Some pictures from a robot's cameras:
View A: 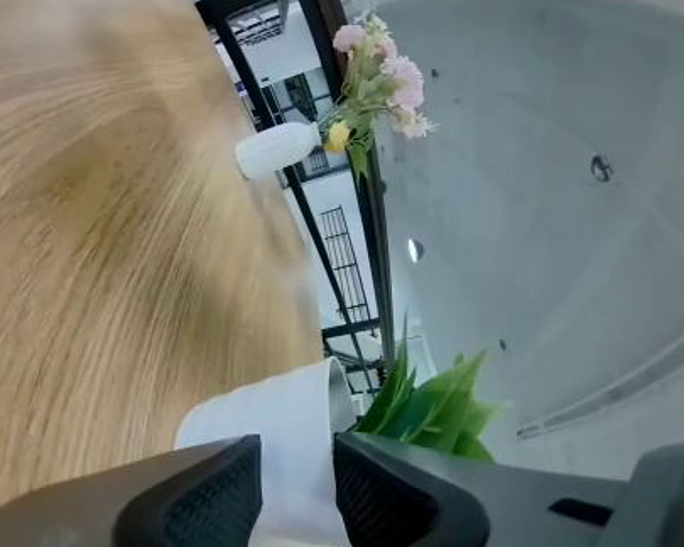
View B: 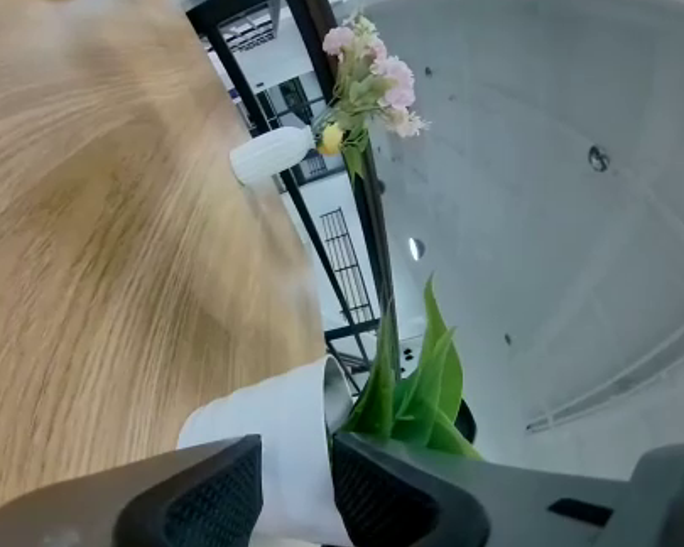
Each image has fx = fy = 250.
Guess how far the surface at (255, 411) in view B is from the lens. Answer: 11.0 centimetres
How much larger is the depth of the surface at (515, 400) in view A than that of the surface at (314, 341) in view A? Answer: 336.5 centimetres
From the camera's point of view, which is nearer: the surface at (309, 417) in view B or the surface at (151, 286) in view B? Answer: the surface at (309, 417) in view B
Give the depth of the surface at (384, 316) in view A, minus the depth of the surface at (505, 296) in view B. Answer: -288.7 centimetres
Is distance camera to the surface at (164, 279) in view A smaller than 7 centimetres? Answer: no
